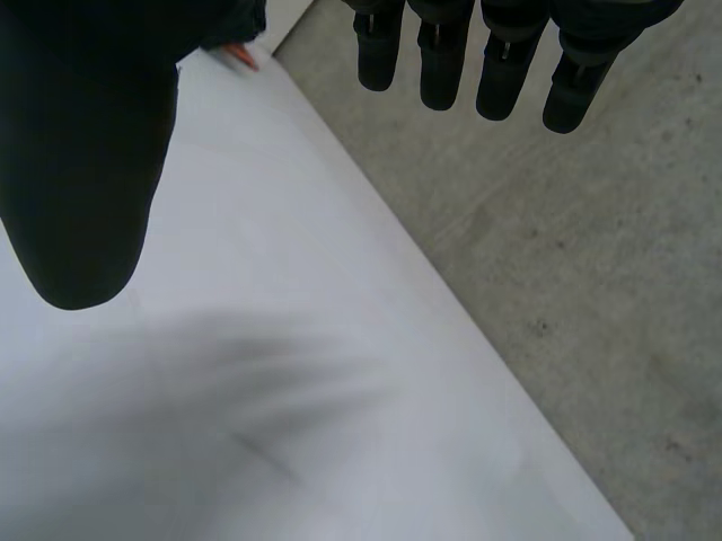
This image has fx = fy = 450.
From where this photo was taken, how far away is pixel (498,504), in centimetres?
It's 34.2 cm away.
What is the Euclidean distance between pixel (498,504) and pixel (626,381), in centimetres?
Looks like 32.9 cm.
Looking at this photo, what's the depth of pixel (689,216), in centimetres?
Close to 55.0 cm.
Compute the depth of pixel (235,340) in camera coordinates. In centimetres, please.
Approximately 25.3 cm.
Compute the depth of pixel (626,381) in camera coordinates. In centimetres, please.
56.7 cm from the camera.
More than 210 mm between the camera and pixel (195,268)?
Yes.
